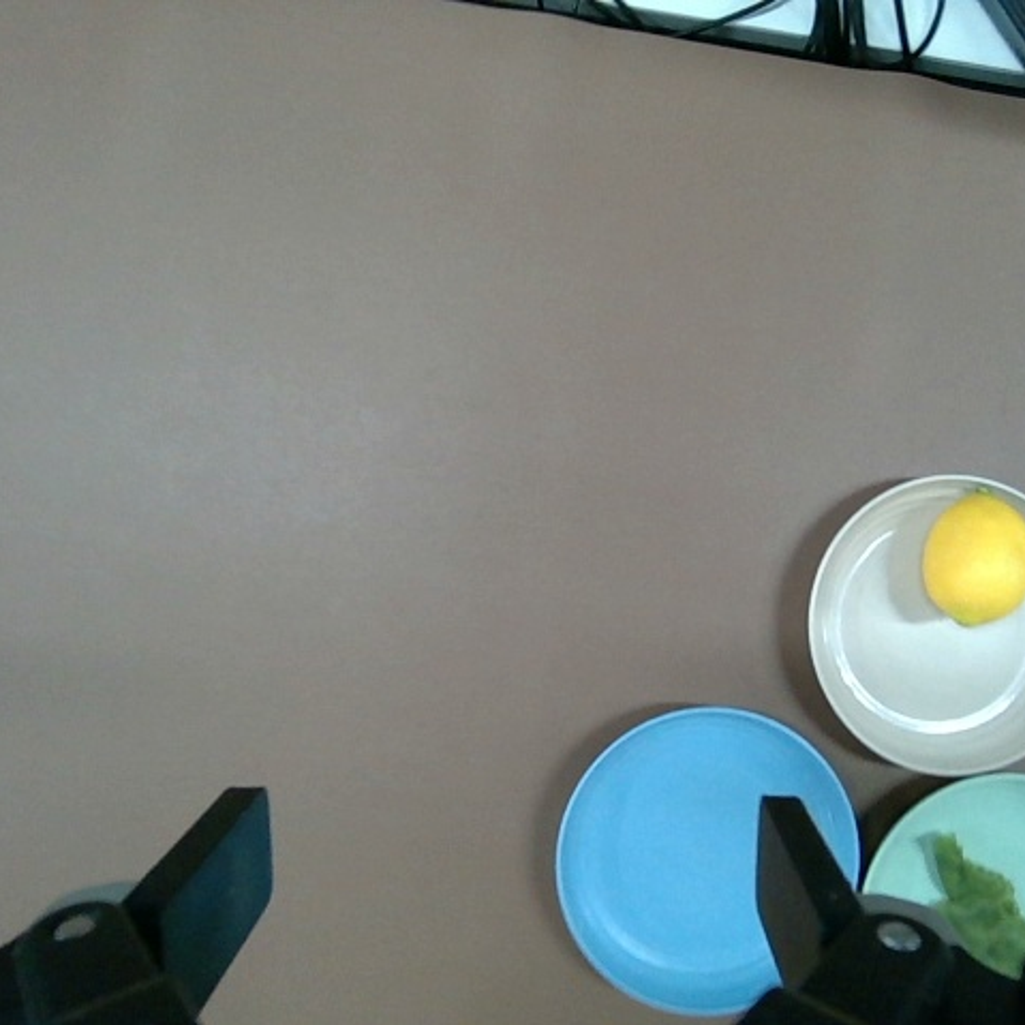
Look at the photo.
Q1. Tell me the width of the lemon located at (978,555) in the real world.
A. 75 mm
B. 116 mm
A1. A. 75 mm

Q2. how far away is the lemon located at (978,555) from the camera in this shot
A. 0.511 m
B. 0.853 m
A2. A. 0.511 m

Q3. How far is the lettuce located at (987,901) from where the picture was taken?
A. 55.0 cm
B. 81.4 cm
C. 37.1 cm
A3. A. 55.0 cm

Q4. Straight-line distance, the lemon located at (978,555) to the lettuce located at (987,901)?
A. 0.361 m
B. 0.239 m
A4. B. 0.239 m

